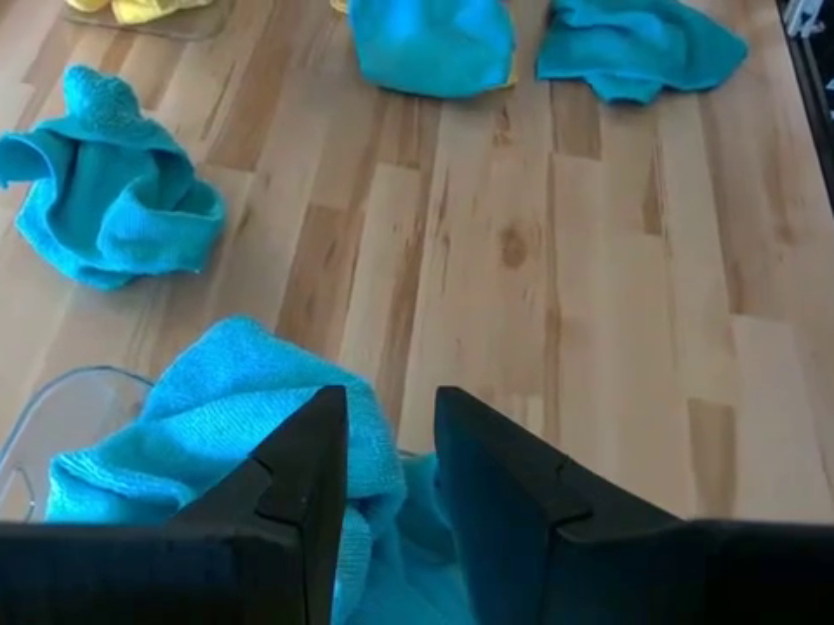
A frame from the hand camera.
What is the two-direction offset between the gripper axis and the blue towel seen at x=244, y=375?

0.054 m to the left / 0.050 m down

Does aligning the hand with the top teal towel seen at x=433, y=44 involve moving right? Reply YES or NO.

YES

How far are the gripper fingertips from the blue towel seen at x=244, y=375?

0.142 m

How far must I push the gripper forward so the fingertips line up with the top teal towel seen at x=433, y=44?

0.404 m

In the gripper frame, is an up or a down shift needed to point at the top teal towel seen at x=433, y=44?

up

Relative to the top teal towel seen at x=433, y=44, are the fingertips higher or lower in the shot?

lower

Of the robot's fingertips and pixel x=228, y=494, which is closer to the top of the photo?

the robot's fingertips

